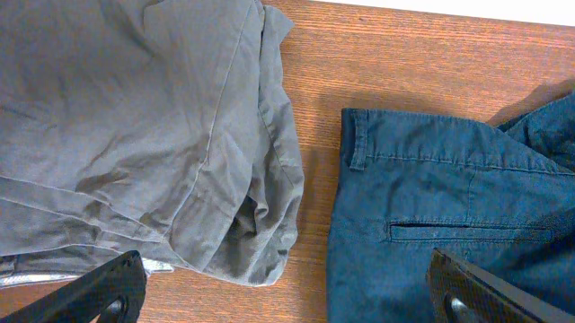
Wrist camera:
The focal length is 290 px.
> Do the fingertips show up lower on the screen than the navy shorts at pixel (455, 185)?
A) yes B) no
A)
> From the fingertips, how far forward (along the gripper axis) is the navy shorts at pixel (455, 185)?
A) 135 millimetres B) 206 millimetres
A)
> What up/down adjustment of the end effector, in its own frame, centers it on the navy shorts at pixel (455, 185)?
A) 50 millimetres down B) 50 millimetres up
A)
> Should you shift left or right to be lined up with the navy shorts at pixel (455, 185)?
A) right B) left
A)
